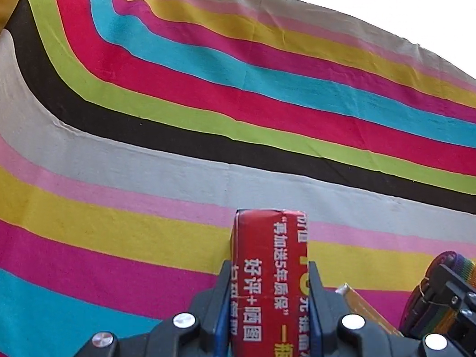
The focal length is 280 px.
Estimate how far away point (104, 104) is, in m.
0.273
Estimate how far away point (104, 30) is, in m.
0.292
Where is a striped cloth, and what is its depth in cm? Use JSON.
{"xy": [124, 117], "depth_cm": 27.9}
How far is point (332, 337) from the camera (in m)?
0.072
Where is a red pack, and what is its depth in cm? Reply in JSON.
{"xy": [270, 272], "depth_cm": 9.3}
